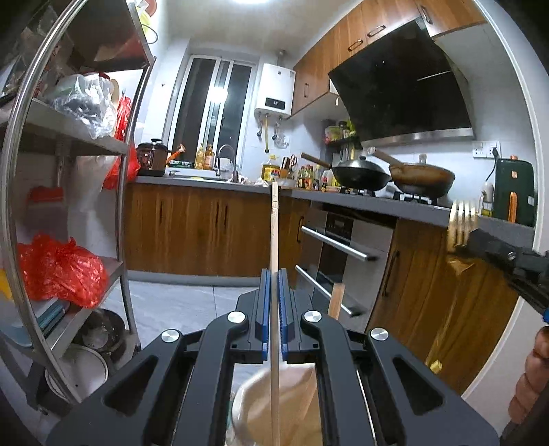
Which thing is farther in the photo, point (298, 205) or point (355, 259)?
point (298, 205)

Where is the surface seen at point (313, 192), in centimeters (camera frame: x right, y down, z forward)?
(20.3, -15.8, 100.3)

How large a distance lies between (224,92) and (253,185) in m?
1.268

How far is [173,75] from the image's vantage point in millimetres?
1467

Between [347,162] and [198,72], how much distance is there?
190.9 centimetres

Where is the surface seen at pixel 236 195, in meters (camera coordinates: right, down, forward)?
(-0.247, -0.209, 1.458)

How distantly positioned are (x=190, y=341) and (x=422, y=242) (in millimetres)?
576

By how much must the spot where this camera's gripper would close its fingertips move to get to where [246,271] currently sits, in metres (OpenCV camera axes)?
(-0.196, 0.319, 1.455)

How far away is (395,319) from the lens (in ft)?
1.639

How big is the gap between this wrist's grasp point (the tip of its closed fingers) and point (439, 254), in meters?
0.493

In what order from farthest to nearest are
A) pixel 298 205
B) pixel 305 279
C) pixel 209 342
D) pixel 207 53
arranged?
pixel 207 53
pixel 298 205
pixel 305 279
pixel 209 342

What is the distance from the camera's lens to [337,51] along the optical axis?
1067 mm

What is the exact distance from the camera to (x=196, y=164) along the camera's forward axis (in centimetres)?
188.6

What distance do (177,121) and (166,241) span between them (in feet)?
4.167

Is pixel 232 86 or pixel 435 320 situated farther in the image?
pixel 232 86

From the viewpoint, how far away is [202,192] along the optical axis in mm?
1384

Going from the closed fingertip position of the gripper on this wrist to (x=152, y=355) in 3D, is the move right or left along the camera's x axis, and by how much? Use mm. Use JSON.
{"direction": "left", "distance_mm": 41}

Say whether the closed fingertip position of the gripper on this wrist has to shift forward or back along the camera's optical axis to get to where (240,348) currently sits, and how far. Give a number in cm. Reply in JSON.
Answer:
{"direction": "back", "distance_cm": 6.2}

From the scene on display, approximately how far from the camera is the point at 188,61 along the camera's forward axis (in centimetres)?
166.8

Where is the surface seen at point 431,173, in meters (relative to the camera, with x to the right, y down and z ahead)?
(0.602, -0.194, 0.610)

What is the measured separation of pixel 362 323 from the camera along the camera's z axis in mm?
633

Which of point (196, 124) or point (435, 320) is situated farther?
point (196, 124)

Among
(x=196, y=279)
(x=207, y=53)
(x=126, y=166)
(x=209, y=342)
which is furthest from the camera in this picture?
(x=207, y=53)

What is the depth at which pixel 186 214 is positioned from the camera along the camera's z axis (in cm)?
137.6

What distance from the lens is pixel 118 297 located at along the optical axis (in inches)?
42.87

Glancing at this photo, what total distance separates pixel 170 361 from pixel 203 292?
4.958ft

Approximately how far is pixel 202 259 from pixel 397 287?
128.7 cm
